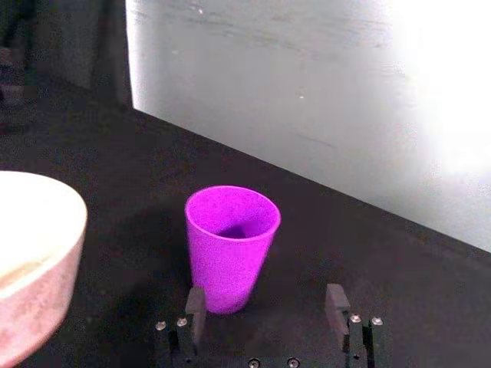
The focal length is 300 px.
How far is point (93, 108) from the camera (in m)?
0.57
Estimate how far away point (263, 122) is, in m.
0.79
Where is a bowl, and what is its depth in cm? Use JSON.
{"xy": [31, 253], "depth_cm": 23.3}
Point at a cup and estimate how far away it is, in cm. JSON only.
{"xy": [229, 245], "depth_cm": 19.2}
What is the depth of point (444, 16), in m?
0.52
